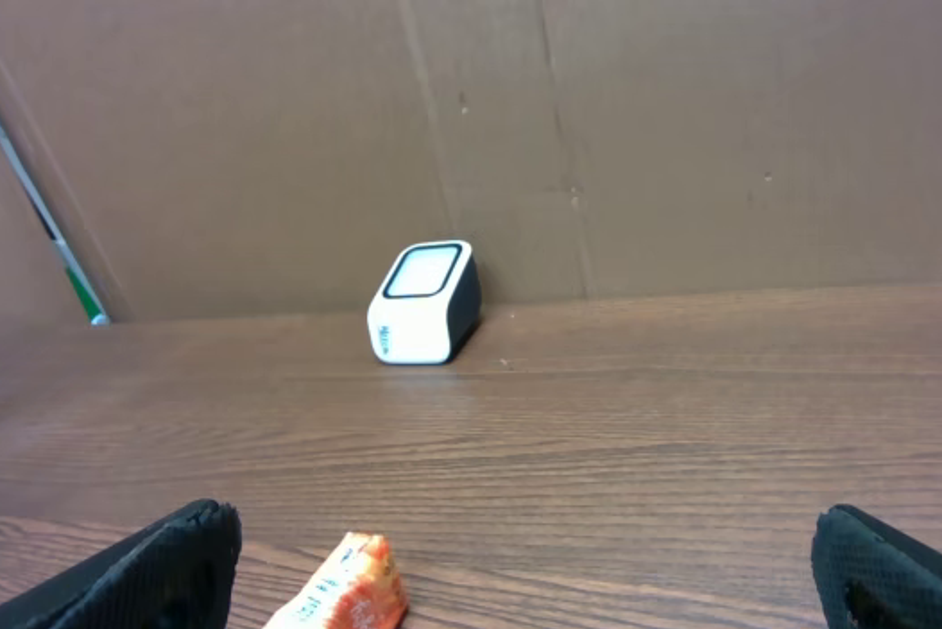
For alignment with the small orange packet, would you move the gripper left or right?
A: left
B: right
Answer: A
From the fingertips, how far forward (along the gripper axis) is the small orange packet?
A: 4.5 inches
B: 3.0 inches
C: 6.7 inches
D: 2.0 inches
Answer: A
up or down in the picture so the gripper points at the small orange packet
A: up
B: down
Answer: B
